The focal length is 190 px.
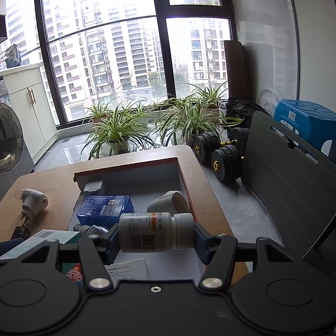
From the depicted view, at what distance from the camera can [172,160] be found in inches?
14.89

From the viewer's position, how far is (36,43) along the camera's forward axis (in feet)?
4.31

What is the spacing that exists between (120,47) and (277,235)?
1855mm

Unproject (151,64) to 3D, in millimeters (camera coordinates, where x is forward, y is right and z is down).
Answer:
(1635, -145, -984)

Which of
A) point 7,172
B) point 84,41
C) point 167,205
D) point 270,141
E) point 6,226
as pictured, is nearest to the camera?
point 167,205

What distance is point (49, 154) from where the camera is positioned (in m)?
1.53

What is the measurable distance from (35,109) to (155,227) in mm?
1803

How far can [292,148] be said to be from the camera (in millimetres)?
580

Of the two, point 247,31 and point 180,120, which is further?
point 247,31

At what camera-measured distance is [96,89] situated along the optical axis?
169.9 cm

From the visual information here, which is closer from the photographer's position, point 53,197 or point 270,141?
point 53,197

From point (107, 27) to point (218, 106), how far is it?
1260 mm

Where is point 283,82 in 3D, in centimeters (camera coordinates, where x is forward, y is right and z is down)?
(104.5, 78.3, -59.2)

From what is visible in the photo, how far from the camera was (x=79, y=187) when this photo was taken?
38.7 centimetres

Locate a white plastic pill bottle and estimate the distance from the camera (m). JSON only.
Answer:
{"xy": [156, 232], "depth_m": 0.111}

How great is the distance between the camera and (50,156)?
147.9cm

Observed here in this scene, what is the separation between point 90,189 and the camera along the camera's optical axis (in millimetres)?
346

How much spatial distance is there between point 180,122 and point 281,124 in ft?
2.12
